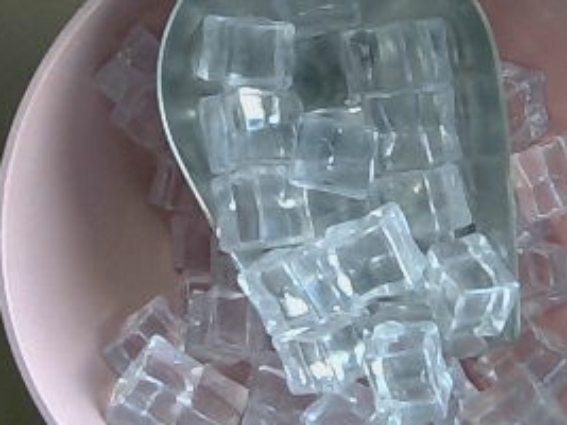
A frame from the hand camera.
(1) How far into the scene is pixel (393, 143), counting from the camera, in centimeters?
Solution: Roughly 30.2 centimeters.
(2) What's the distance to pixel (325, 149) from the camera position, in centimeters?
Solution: Roughly 30.2 centimeters.
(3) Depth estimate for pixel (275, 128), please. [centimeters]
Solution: Roughly 30.5 centimeters.
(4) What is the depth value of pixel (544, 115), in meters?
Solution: Roughly 0.342 meters.
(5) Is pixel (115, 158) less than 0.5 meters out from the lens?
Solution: Yes.
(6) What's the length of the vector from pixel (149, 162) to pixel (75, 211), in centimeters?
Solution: Roughly 4.0 centimeters.
